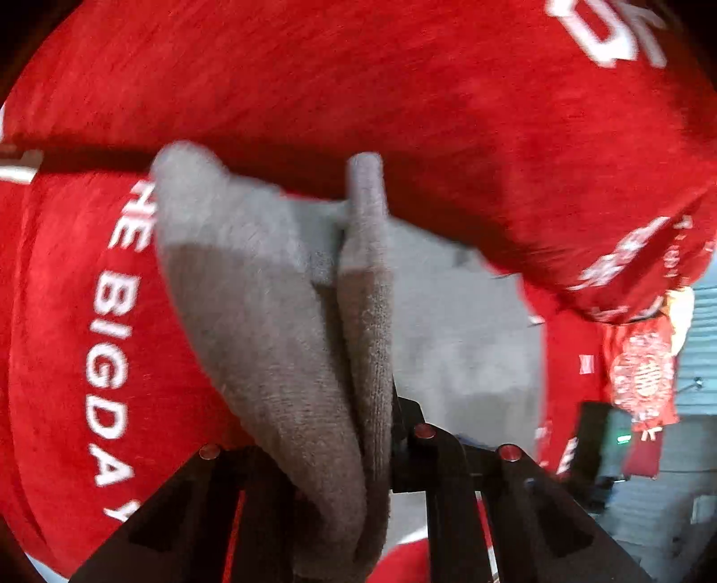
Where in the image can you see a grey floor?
(663,515)

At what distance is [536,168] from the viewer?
0.489 ft

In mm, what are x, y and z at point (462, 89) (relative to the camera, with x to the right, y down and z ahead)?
(53, -110, 104)

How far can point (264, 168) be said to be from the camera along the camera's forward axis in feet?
0.553

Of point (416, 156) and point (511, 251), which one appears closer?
point (416, 156)

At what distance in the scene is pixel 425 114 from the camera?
4.72 inches

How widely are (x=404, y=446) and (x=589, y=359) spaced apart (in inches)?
31.03

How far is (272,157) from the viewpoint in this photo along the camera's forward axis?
0.507 feet

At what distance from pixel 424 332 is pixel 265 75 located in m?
0.225

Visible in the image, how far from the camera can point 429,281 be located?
0.835 feet

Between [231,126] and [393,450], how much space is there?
174mm

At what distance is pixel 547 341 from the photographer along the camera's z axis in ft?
1.341

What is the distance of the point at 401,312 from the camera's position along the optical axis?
23.6cm

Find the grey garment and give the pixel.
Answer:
[287,323]

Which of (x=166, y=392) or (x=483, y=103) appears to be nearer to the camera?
(x=483, y=103)

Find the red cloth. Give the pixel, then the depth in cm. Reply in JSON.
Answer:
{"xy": [403, 90], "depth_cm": 10.7}

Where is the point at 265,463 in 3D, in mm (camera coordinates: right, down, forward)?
(-27, 45, 66)

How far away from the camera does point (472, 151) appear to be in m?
0.142

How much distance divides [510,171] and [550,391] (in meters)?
0.442

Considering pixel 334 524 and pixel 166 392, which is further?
pixel 166 392

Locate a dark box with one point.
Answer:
(592,444)
